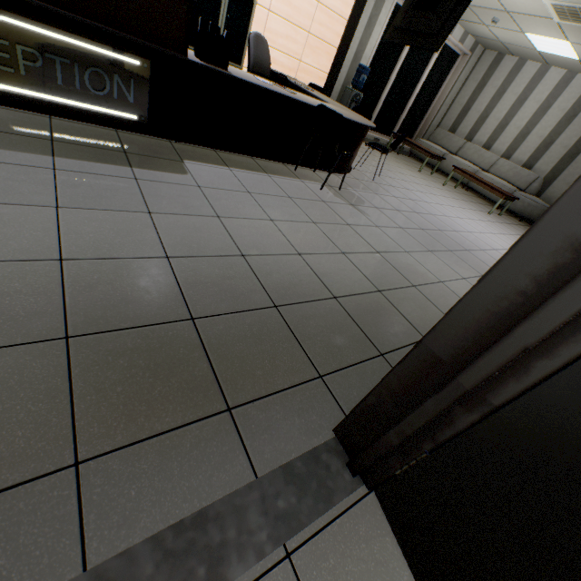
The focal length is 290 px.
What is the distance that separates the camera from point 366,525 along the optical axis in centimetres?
104

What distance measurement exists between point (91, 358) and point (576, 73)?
11.5m

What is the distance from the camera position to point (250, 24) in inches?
203

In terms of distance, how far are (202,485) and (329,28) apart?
8.38 metres

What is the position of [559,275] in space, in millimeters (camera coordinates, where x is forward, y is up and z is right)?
(627, 32, 581)

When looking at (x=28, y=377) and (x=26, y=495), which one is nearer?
(x=26, y=495)

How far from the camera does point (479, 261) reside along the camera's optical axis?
3895mm

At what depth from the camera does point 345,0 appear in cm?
610

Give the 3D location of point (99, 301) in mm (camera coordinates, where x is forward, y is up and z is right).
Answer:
(1338, -52, -880)

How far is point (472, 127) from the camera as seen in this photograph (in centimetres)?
915

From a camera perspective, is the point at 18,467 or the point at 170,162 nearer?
the point at 18,467

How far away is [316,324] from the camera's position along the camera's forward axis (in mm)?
1761

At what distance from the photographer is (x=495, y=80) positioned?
28.1 ft

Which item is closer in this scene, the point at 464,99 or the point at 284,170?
the point at 284,170

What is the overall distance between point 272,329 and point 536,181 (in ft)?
32.2

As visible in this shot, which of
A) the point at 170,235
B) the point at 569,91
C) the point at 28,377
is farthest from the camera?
the point at 569,91

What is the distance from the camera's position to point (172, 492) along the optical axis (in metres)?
0.92

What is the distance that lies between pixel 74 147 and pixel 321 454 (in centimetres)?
281

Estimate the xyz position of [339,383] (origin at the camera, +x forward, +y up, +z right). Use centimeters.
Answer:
(148, -48, 25)

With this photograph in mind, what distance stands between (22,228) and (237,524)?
5.62 feet

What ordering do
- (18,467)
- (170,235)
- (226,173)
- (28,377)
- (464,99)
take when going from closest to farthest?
(18,467)
(28,377)
(170,235)
(226,173)
(464,99)

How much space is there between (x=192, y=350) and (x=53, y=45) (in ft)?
9.14

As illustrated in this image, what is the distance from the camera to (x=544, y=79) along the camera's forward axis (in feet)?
25.3
